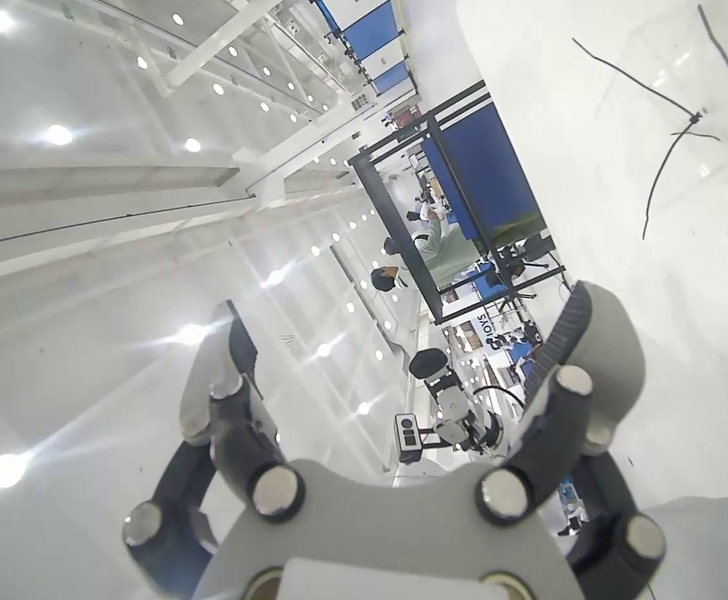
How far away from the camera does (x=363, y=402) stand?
19.046 feet

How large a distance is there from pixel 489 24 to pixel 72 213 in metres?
4.790

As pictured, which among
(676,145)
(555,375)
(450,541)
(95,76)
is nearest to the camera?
(450,541)

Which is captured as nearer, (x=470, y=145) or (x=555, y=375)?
(x=555, y=375)

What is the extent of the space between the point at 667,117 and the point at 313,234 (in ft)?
21.004

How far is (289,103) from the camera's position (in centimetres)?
584.9

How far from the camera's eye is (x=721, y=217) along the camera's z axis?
196mm

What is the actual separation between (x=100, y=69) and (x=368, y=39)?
11.011ft

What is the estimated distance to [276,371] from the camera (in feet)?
15.115

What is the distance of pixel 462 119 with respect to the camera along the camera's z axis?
1470mm

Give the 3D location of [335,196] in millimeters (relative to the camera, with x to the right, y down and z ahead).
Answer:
(-589, -2368, 7029)

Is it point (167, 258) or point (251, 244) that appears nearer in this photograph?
point (167, 258)

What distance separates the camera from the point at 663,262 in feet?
0.955

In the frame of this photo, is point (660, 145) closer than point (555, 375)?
No

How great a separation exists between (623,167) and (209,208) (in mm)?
5099

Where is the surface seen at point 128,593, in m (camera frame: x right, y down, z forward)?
(-2.448, 3.054, 3.137)

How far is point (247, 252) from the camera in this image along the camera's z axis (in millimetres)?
5052

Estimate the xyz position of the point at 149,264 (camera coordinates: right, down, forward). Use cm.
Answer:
(-283.5, -46.4, 416.6)

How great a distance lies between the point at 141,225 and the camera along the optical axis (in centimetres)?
393.2

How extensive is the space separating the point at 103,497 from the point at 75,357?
60.28 inches

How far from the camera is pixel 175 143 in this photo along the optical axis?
13.221 ft

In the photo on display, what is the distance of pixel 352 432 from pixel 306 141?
194.46 inches

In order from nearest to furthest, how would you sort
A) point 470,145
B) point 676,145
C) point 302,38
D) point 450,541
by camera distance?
point 450,541 < point 676,145 < point 470,145 < point 302,38
